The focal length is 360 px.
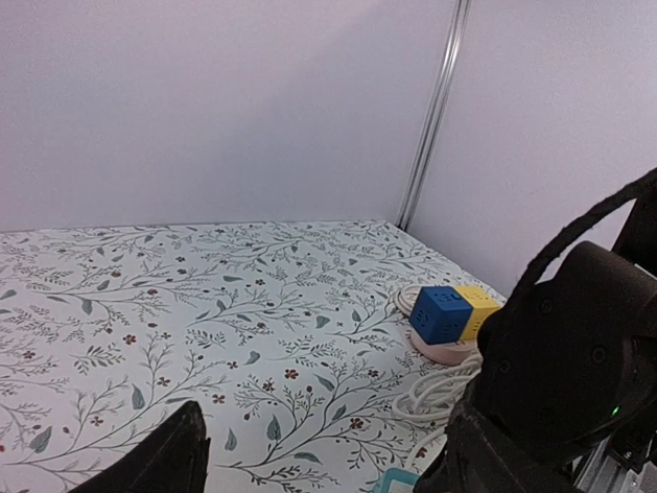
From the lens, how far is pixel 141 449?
0.212ft

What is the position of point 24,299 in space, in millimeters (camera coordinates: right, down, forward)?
(-412, 74, 358)

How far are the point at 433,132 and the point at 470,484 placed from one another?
0.960 meters

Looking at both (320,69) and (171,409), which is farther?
(320,69)

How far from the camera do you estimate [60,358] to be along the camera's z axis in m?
0.304

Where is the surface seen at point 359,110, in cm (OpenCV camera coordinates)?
(7.3, -31.8, 78.8)

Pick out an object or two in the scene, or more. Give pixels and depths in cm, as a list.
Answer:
- strip (397, 483): 25.5 cm

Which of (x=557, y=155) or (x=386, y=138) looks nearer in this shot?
(x=557, y=155)

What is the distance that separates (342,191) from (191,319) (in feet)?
1.765

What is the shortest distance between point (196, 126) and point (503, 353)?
0.640 meters

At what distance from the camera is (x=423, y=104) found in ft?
2.907

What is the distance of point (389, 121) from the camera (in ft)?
2.788

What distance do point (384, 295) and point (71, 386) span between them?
19.55 inches

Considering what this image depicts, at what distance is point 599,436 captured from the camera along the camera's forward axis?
0.129 metres

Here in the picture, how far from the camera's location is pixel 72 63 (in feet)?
1.407

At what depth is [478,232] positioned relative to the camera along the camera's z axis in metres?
0.840

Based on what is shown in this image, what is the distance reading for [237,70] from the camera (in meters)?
0.599

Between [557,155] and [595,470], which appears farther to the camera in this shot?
[557,155]
